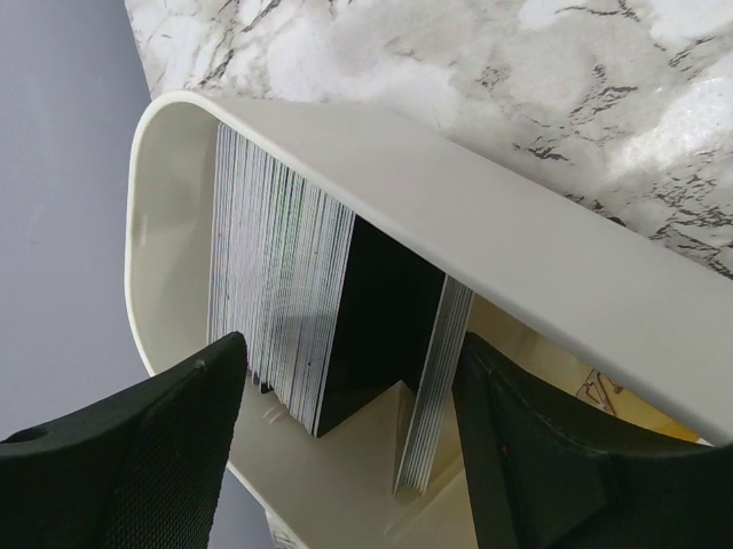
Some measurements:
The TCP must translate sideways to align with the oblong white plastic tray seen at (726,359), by 7.1 cm to the right.
